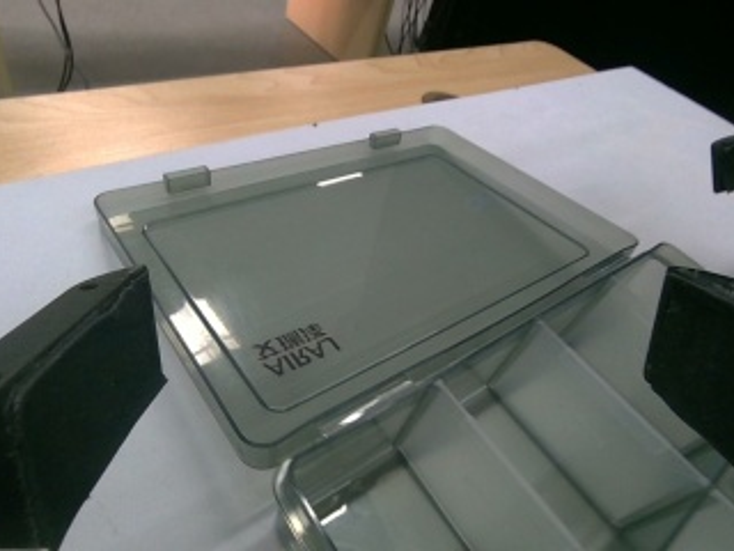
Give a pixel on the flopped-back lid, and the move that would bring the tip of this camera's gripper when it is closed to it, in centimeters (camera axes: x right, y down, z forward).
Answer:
(368,260), offset (-0.6, -1.3, 11.3)

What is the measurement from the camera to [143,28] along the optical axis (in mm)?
1755

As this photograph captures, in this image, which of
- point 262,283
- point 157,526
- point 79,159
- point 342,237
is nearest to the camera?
point 157,526

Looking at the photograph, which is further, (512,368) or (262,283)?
(262,283)

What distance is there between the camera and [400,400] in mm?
129

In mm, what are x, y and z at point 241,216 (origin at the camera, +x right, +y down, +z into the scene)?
(-57, -27, 223)

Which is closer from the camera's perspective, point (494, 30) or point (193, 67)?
point (494, 30)

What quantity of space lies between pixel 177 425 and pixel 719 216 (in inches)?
14.18

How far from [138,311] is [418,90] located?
0.371 metres

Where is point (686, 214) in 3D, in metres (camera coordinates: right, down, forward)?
(0.209, -0.040, 0.332)

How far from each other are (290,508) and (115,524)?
0.195ft

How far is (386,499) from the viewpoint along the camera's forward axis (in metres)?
0.153

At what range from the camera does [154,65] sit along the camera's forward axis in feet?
5.248

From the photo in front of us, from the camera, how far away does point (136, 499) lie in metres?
0.137

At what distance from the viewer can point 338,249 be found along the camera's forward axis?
0.227 meters

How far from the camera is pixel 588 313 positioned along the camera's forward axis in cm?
20.4

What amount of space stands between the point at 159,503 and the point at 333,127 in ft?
0.739

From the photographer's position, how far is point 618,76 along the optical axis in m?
0.482
